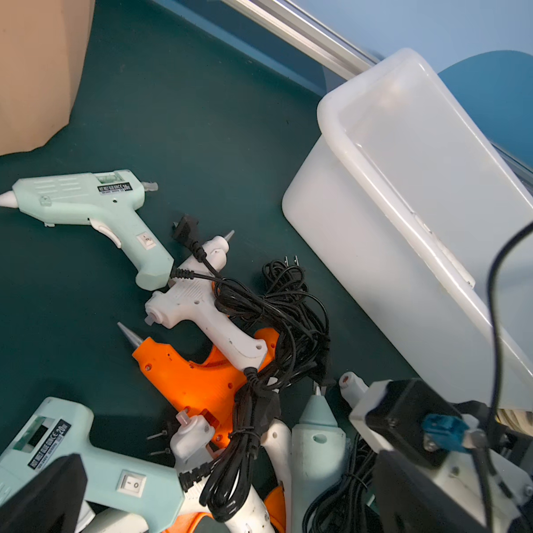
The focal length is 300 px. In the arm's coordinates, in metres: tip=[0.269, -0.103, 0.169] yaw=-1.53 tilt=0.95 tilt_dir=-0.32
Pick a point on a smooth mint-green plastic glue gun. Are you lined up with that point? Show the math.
Smooth mint-green plastic glue gun: at (106, 471)
Spot straight below the gripper: (140, 437)
Gap right in the image ≈ -0.026 m
Gap up in the image ≈ -0.014 m
Image right, in the arm's axes = (cos(yaw), sin(yaw)) = (cos(-1.53), sin(-1.53)) = (0.041, -0.999)
Image up, in the arm's axes = (-sin(yaw), cos(yaw)) = (0.999, 0.041)
Move = gap right × image right + gap up × image up = -0.026 × (0.041, -0.999) + (-0.014) × (0.999, 0.041) = (-0.015, 0.025) m
Goal = tip + move = (0.269, -0.103) + (-0.015, 0.025) = (0.254, -0.078) m
Distance to move = √((-0.015)² + 0.025²) = 0.029 m
Lined up (within 0.02 m)? 0.029 ≥ 0.02, so no
